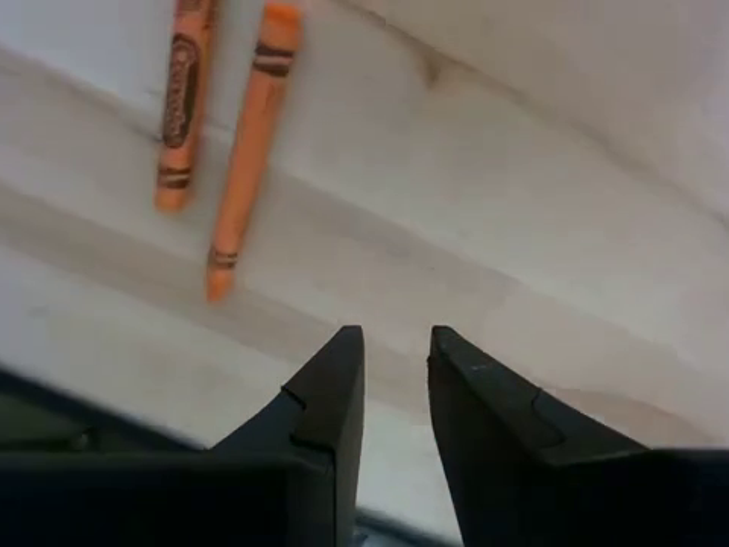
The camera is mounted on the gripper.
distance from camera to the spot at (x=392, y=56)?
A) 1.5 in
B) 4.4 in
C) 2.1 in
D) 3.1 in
B
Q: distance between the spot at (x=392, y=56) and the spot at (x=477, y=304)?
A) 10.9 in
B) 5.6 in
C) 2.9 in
C
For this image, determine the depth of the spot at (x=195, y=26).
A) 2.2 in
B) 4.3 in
B
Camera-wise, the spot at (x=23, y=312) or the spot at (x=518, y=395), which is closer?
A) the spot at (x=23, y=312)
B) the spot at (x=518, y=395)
B
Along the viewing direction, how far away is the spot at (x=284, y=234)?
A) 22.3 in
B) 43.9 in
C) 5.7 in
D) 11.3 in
C
